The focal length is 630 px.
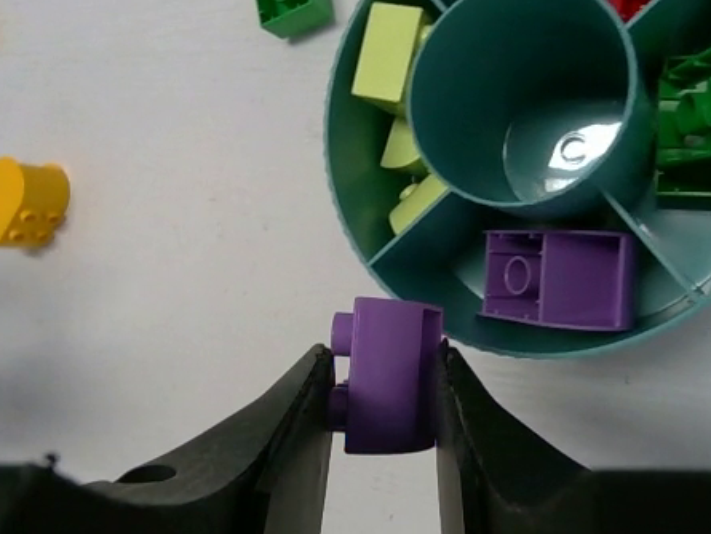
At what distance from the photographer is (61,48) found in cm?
43.5

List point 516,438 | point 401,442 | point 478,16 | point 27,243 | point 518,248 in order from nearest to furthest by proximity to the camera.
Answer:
point 516,438
point 401,442
point 478,16
point 518,248
point 27,243

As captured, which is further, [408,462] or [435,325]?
[408,462]

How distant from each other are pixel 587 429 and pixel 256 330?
0.18 meters

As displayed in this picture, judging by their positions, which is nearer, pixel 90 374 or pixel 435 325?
pixel 435 325

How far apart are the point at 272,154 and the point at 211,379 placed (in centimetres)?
13.5

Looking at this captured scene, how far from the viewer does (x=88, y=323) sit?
0.42 meters

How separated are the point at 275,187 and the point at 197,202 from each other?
2.20 inches

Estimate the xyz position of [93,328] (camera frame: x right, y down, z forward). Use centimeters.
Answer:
(-16.9, 4.0, 42.0)

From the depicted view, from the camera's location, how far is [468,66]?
0.20 metres

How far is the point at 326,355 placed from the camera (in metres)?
0.14

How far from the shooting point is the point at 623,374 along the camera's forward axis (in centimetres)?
25.9

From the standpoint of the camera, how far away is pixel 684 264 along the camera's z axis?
221 mm

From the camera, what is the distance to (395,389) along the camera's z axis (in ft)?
0.44

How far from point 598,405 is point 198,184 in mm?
252

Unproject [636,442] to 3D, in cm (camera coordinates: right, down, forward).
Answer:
(12.1, 7.5, 25.6)

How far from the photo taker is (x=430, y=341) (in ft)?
0.45

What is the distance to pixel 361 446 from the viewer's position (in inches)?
5.29

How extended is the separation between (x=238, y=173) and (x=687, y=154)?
243mm

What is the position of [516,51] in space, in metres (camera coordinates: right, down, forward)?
(0.054, -0.072, 0.207)

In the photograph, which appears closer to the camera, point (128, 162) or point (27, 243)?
point (128, 162)

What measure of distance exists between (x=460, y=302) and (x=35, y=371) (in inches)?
13.36

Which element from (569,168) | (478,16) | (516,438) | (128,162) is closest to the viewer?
(516,438)
